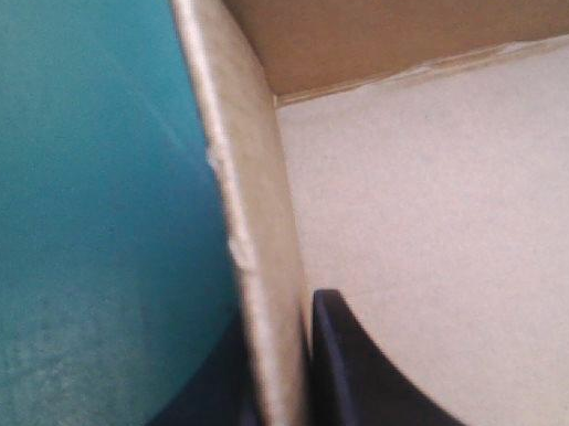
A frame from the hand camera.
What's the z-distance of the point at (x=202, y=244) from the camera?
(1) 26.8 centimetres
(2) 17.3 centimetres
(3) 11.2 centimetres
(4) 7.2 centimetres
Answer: 2
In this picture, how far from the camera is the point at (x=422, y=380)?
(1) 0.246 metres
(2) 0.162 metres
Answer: 2
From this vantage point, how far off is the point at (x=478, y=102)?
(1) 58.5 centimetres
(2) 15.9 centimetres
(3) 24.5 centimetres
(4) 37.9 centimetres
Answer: 2
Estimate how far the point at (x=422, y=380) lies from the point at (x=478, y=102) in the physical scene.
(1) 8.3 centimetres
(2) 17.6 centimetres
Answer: 1
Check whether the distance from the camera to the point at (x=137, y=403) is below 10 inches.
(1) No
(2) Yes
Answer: 2
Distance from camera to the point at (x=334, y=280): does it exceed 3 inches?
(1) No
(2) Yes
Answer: 2
